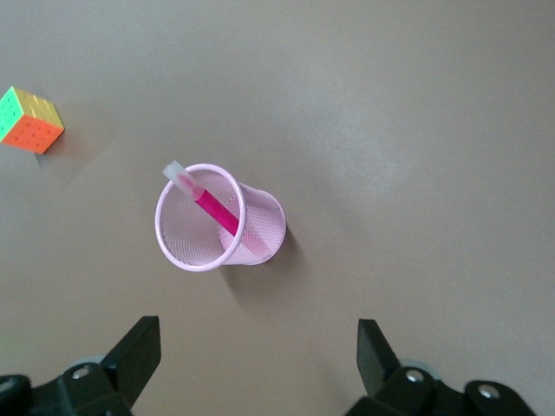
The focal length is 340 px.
[request] Range to the pink cup @ <260, 233>, in meters?
[reply] 0.296
[request] What is the distance between the camera and the pink marker @ <217, 215>, in meters?
[reply] 0.300
[request] what depth is pixel <147, 69> at
Answer in meters.
[reply] 0.459
